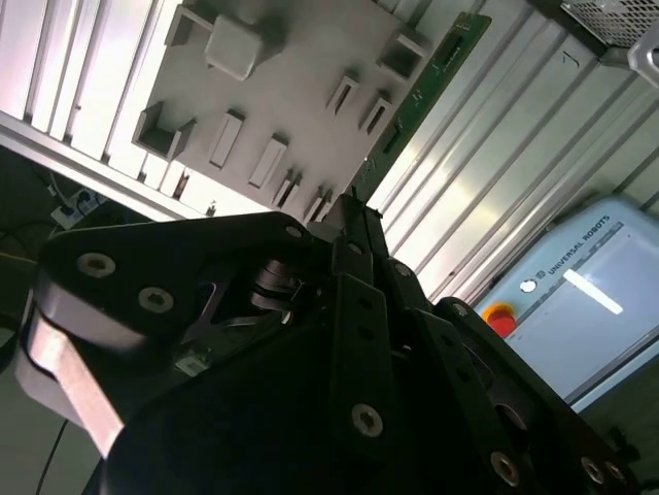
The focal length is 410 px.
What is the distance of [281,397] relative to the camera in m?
0.070

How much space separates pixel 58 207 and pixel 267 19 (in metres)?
1.314

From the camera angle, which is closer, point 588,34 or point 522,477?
point 522,477

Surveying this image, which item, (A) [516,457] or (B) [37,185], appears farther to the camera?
(B) [37,185]

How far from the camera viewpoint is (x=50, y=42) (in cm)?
36.9

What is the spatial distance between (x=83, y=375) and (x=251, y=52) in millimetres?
215

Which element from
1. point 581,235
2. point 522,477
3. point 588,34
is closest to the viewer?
point 522,477

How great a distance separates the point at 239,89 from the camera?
37.7 centimetres

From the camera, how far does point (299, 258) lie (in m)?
0.114

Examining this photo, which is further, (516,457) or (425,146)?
(425,146)

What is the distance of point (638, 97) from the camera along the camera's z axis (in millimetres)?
378

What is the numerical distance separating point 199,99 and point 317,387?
36.8 centimetres

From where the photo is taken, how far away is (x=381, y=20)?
1.142ft

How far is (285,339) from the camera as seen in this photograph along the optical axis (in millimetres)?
83

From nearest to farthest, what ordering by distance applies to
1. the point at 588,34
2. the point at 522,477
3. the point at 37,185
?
the point at 522,477 < the point at 588,34 < the point at 37,185

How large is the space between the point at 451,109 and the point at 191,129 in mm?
251

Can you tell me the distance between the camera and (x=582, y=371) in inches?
20.32

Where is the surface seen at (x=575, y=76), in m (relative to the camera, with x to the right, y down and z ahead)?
(0.227, -0.154, 0.371)

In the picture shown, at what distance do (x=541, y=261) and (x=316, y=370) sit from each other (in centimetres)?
42.0

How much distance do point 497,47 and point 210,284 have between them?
1.210 ft

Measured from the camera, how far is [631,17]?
27.9cm

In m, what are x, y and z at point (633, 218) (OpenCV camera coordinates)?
(0.308, -0.026, 0.406)

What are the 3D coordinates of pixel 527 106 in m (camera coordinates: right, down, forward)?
(0.190, -0.131, 0.385)
